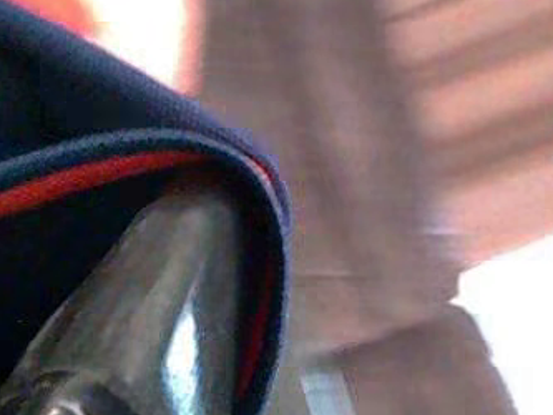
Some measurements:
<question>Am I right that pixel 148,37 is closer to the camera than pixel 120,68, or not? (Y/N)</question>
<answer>N</answer>
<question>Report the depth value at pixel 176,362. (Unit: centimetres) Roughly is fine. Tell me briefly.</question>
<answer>Pixel 176,362 appears at a camera distance of 7 cm.</answer>
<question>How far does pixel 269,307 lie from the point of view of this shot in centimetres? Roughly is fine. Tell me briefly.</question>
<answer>The estimated depth of pixel 269,307 from the camera is 9 cm.</answer>
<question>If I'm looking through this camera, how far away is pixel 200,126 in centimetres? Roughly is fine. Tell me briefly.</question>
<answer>Pixel 200,126 has a depth from the camera of 9 cm.</answer>
